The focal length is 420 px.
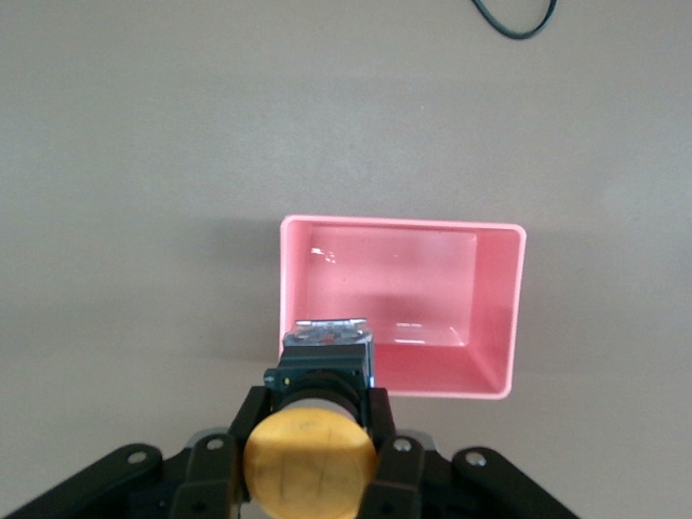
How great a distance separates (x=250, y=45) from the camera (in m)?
0.302

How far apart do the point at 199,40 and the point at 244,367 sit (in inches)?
9.80

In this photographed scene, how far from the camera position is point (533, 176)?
1.020 ft

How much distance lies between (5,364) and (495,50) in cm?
45.4

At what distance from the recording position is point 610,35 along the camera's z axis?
296 mm

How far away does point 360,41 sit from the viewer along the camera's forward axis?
0.984 ft

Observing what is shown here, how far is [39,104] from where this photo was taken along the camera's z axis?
0.310 meters

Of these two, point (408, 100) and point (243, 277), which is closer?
point (408, 100)

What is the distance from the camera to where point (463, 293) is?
12.70 inches

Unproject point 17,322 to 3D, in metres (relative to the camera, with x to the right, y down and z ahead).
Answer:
(-0.266, 0.049, 0.333)

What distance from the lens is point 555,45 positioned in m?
0.298

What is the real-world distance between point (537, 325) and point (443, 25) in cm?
23.6

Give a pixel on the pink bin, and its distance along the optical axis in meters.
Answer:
[492, 314], 0.284 meters

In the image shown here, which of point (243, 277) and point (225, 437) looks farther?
point (243, 277)

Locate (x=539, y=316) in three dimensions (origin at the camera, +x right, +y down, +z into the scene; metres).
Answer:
(0.149, 0.043, 0.326)

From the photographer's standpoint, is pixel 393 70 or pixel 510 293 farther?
pixel 393 70

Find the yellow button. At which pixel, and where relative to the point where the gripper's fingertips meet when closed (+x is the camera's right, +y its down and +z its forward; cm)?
(310, 460), offset (0.1, -0.6, -5.2)

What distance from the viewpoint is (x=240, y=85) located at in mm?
305

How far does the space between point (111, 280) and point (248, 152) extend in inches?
5.82
